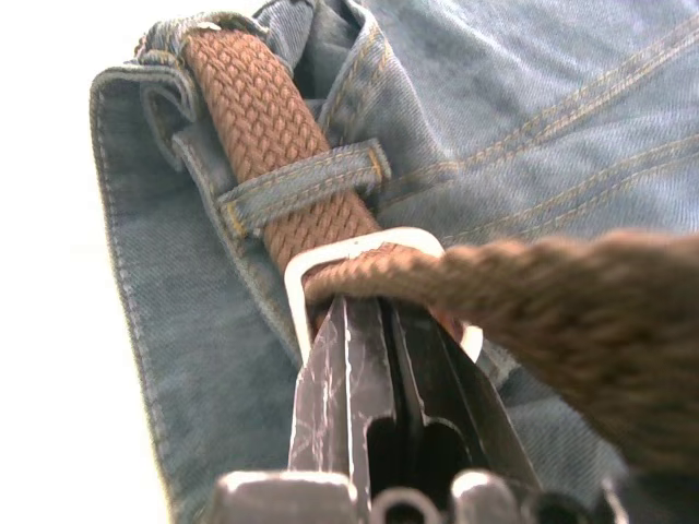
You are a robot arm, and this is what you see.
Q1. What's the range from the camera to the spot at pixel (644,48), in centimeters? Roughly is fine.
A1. Estimated at 16 cm.

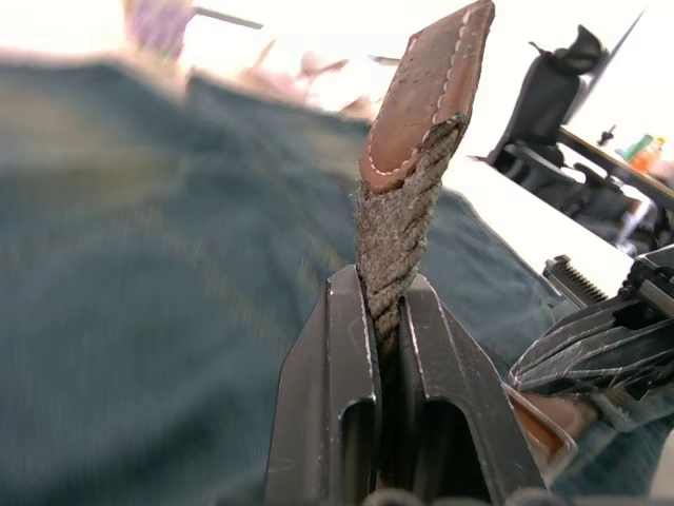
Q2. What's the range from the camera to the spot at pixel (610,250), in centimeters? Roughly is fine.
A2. Estimated at 64 cm.

